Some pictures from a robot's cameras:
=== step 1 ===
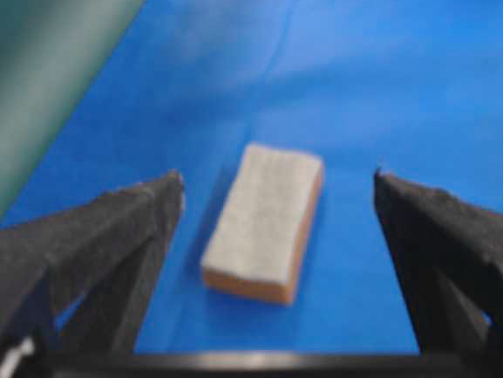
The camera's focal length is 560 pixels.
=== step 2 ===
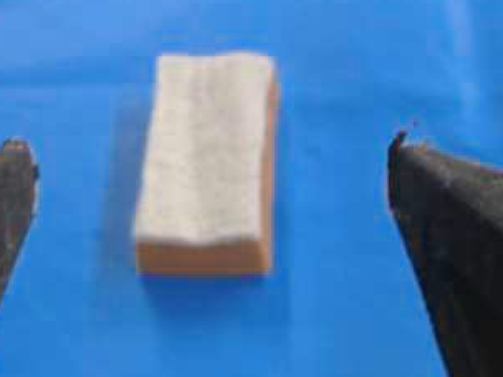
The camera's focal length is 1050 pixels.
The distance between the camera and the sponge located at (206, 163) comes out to 18 in.
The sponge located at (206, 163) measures 2 in across.
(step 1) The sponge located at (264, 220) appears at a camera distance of 13 in.
